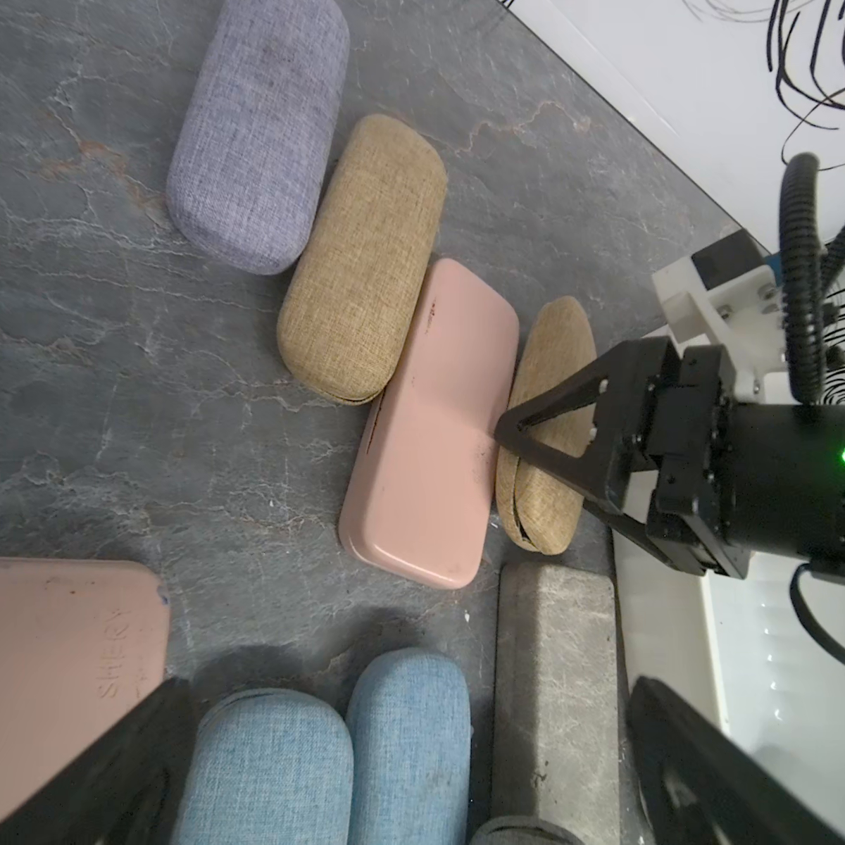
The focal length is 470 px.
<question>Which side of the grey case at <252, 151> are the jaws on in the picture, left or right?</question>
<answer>right</answer>
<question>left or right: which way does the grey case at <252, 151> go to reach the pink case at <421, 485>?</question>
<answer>right</answer>
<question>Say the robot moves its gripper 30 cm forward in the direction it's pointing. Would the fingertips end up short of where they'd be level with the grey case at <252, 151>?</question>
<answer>nope</answer>
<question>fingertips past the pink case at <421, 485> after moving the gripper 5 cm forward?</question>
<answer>nope</answer>
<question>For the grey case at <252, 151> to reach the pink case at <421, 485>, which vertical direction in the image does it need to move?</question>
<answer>down</answer>
